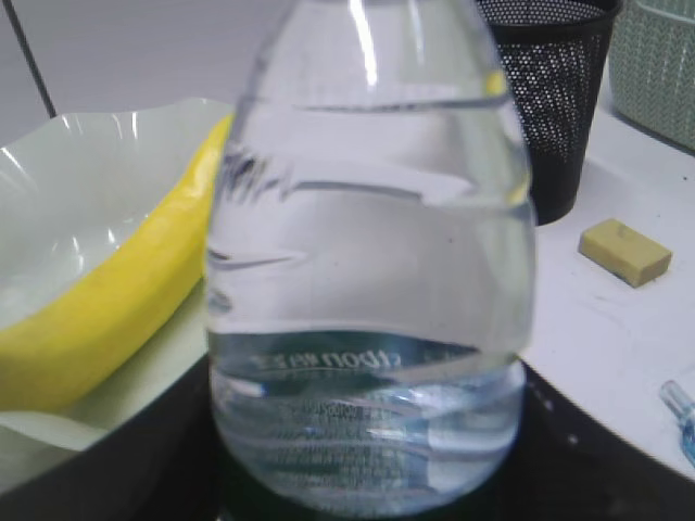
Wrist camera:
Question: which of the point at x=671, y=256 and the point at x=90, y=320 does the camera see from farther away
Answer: Measured from the camera, the farther of the point at x=671, y=256 and the point at x=90, y=320 is the point at x=671, y=256.

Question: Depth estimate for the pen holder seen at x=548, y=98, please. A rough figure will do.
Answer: Looking through the camera, the pen holder seen at x=548, y=98 is about 23 centimetres away.

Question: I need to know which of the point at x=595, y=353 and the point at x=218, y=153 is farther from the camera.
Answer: Comparing the point at x=595, y=353 with the point at x=218, y=153, the object at greater depth is the point at x=218, y=153.

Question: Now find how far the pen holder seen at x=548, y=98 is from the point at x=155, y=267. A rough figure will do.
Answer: The real-world distance between the point at x=155, y=267 and the pen holder seen at x=548, y=98 is approximately 18 centimetres.

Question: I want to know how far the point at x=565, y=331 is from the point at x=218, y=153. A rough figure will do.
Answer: The real-world distance between the point at x=565, y=331 and the point at x=218, y=153 is approximately 17 centimetres.

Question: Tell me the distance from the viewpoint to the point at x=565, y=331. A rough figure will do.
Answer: The camera's distance to the point at x=565, y=331 comes out to 21 centimetres.

